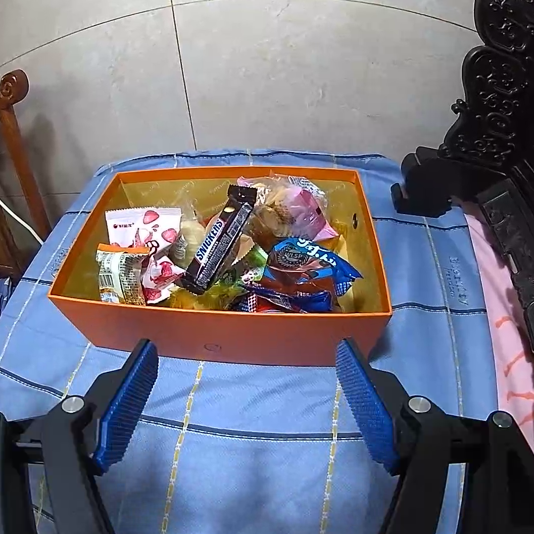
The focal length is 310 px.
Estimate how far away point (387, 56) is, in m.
0.369
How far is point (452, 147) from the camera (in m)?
0.373
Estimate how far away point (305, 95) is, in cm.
45.4
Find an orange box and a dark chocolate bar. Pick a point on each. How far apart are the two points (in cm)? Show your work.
Orange box: at (216, 336), depth ≈ 28.3 cm
Dark chocolate bar: at (225, 231), depth ≈ 28.2 cm
Offset in the image plane ≈ 9.7 cm
Depth offset = 28.3 - 28.2 = 0.1 cm
Distance = √(offset in the image plane² + depth offset²) = √(9.7² + 0.1²) = 9.7 cm
